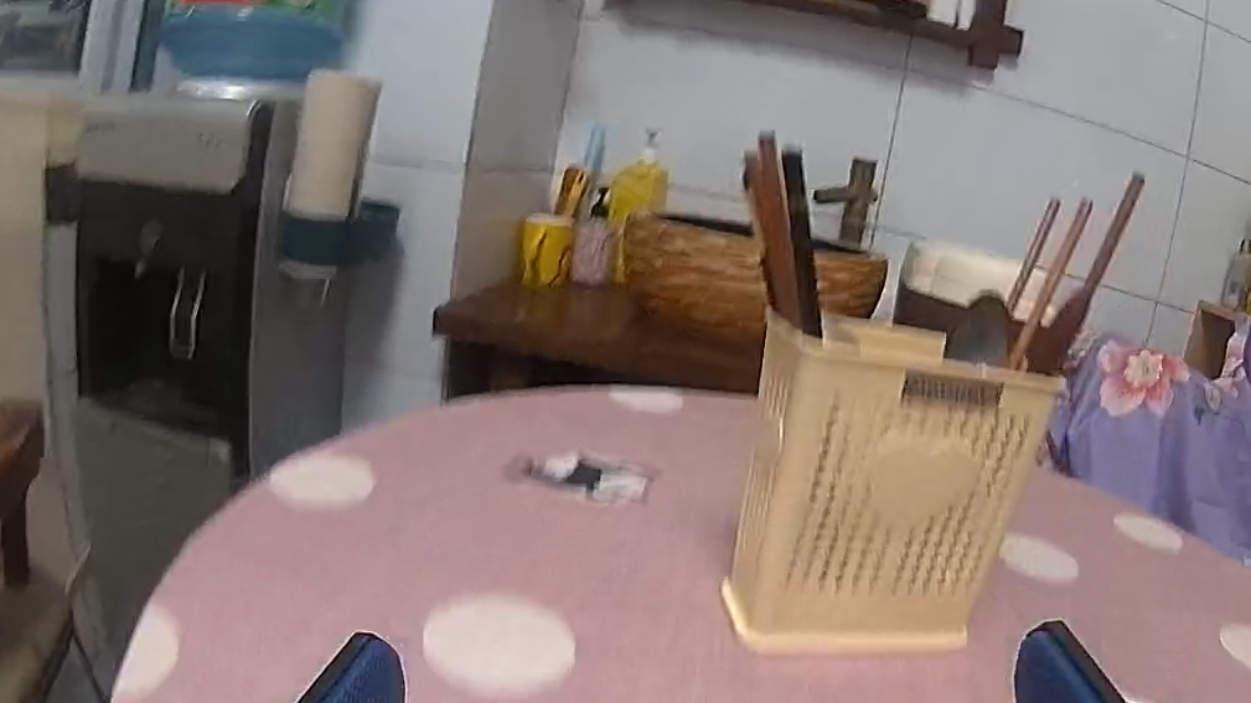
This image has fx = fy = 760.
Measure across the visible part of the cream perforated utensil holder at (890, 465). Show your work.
Physical size ≈ 17.0 cm
Edges: (864, 649), (919, 329)
Apparent size = √((919 − 864)² + (649 − 329)²) = 325 px
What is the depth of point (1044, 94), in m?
1.204
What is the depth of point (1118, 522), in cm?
60.8
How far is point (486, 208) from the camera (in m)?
1.054
